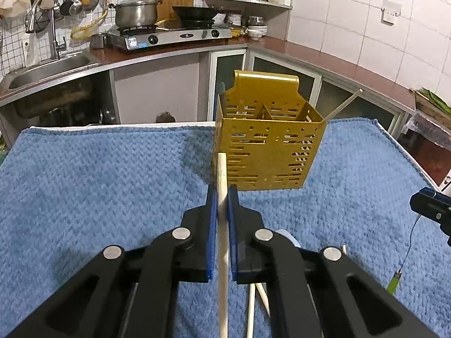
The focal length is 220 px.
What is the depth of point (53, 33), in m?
0.86
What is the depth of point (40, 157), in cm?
33.4
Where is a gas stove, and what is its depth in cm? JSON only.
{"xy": [133, 39], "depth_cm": 92.1}
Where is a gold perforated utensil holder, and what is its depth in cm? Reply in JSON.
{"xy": [270, 131], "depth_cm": 28.3}
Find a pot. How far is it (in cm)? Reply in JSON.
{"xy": [135, 12], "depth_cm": 95.3}
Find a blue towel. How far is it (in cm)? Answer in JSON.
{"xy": [65, 196], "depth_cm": 28.1}
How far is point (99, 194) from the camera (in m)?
0.30
